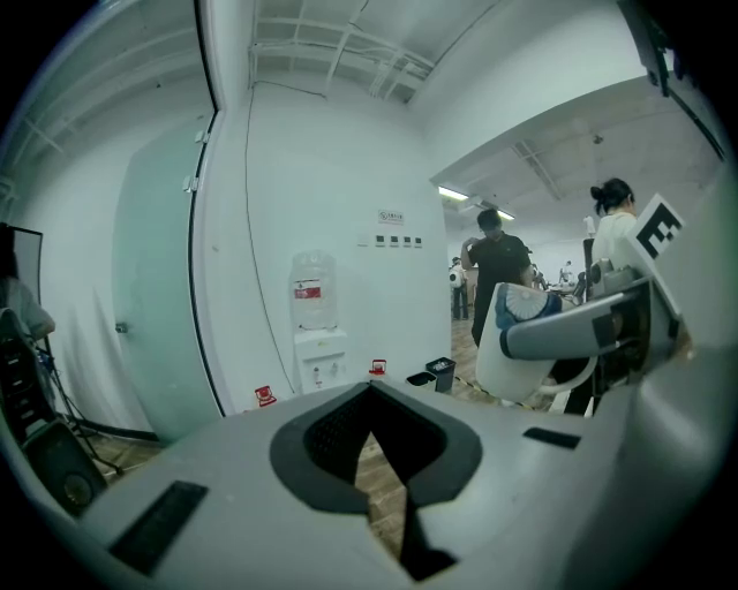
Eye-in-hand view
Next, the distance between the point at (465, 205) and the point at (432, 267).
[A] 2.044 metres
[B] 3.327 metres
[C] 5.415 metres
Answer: [B]
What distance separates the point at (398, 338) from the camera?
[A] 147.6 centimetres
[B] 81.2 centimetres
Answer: [A]
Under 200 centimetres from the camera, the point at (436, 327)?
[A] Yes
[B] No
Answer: [A]
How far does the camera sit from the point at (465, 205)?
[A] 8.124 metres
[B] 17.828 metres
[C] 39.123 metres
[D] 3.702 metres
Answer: [D]
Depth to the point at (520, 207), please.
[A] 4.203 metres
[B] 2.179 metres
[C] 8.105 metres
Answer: [A]
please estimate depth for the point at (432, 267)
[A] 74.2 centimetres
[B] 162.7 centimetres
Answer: [B]
